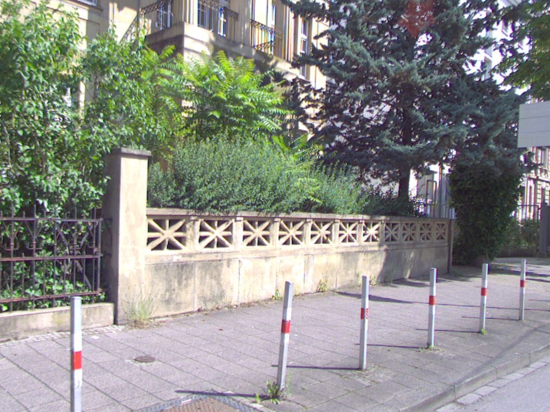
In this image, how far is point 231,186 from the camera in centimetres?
763

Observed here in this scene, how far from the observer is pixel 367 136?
13.2 metres

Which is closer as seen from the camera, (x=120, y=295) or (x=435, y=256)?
(x=120, y=295)

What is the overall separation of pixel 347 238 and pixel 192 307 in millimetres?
4273

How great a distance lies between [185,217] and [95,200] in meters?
1.36

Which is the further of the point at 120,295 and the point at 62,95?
the point at 62,95

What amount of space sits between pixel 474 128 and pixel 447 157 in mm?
869

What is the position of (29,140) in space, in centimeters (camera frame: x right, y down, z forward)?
(-276, -72, 576)

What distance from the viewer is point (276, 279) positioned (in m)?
8.68

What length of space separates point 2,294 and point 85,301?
930mm

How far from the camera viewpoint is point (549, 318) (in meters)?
8.77

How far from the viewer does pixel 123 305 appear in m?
6.21

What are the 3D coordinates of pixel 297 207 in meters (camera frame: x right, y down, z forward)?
(0.40, 0.02, 10.16)

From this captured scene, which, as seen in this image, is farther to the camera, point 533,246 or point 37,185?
point 533,246

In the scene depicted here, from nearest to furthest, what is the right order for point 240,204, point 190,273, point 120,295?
point 120,295, point 190,273, point 240,204

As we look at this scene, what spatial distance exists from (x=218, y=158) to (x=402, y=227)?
6024 mm

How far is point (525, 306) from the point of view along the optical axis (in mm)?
9725

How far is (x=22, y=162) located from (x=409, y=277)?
29.8 ft

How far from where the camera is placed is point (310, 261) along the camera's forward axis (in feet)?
31.0

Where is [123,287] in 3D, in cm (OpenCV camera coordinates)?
(-182, 94, 621)

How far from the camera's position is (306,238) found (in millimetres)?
9445

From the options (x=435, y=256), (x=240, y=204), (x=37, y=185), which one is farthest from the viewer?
(x=435, y=256)

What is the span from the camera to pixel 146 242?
6783 millimetres
